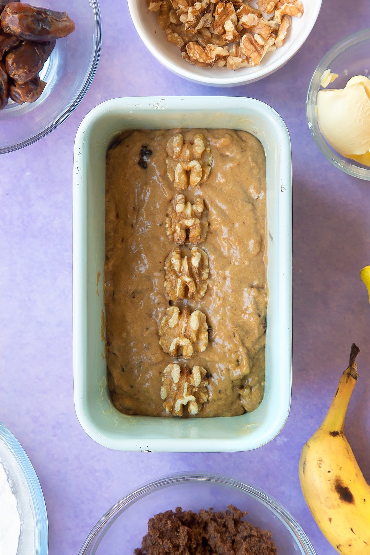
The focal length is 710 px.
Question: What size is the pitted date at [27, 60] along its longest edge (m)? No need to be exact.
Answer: 0.04 m

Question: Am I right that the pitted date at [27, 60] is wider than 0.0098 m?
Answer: yes

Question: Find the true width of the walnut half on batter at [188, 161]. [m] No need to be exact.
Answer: 0.03 m

